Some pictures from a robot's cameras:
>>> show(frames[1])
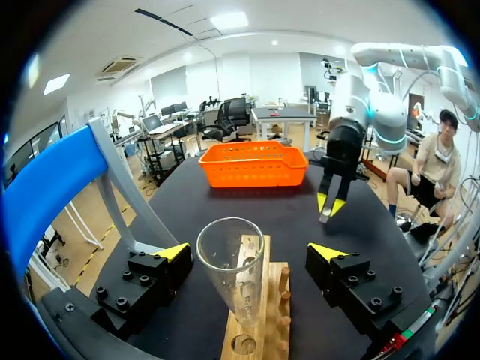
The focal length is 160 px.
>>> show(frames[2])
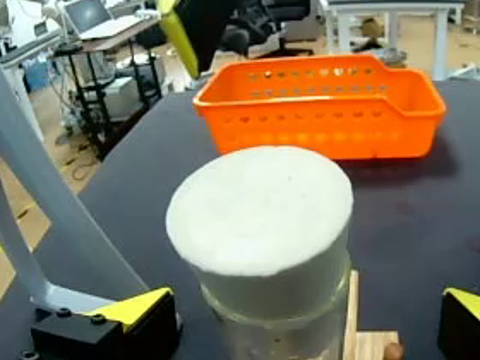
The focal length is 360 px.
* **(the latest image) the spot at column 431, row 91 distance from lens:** 40 centimeters
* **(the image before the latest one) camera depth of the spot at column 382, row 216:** 29 centimeters
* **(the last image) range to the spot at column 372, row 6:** 141 centimeters
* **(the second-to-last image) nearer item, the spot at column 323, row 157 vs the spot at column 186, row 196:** The spot at column 323, row 157
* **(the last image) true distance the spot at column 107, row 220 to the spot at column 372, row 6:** 149 centimeters
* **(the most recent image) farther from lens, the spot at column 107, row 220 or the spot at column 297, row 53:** The spot at column 297, row 53
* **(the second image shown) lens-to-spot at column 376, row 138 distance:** 39 centimeters
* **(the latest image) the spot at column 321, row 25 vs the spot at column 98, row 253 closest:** The spot at column 98, row 253
